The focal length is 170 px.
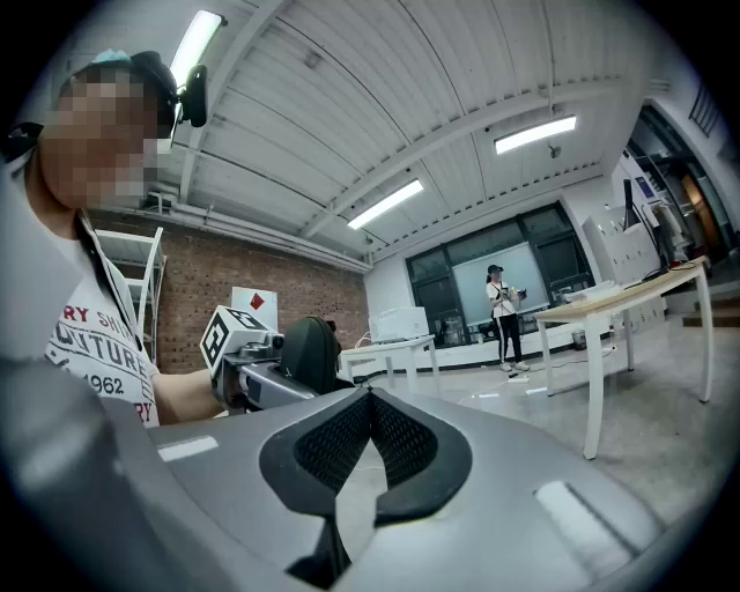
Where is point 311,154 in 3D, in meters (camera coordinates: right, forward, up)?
(-0.695, 1.659, 1.713)

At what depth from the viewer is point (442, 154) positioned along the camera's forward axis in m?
1.785

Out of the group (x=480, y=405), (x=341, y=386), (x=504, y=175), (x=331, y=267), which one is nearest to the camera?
(x=341, y=386)

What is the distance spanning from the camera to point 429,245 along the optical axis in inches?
140.57

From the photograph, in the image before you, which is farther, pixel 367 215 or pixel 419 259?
pixel 419 259

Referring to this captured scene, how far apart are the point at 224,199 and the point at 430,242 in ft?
12.075

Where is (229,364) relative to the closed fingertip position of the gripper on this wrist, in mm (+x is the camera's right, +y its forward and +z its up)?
(-152, 53, -21)

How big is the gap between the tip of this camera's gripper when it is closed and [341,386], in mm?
101

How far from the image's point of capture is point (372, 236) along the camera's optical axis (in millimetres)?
3472

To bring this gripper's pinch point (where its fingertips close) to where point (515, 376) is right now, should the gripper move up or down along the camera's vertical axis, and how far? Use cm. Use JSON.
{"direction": "down", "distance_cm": 83.9}

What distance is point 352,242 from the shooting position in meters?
3.540

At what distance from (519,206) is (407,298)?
2883mm

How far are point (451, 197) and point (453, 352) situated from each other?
269.7cm

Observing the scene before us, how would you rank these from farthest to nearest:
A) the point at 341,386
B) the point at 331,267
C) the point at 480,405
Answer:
the point at 331,267 → the point at 480,405 → the point at 341,386

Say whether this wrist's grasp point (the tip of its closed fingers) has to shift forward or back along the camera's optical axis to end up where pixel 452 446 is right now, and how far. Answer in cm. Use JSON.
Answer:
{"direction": "back", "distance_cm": 6.0}

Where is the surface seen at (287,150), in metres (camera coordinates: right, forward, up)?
(-0.953, 1.536, 1.704)

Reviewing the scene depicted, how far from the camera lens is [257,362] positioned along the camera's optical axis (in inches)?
7.34

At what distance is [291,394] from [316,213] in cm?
299.5

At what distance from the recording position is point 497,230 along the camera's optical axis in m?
2.794

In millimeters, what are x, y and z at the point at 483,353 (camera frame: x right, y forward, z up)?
(1881, 2549, -894)

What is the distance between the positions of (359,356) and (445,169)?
8.626ft

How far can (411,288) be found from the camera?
12.449 ft

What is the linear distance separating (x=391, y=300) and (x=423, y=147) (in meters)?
2.959

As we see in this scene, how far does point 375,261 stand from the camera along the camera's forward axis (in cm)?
415.9

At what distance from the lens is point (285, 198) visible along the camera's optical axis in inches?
85.64

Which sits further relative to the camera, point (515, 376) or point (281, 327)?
point (281, 327)

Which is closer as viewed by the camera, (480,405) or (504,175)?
(480,405)
